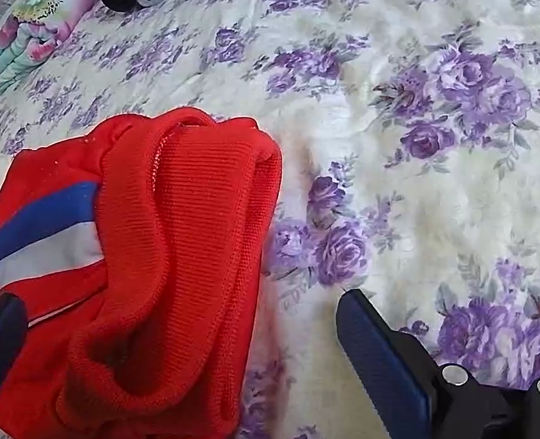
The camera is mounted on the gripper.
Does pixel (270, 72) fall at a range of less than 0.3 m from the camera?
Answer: yes
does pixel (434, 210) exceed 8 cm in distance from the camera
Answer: yes
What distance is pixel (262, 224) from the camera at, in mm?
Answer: 122 mm
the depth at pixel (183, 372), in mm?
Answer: 99 mm
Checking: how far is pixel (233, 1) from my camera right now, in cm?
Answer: 27.4 cm
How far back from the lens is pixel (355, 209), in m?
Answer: 0.137 m
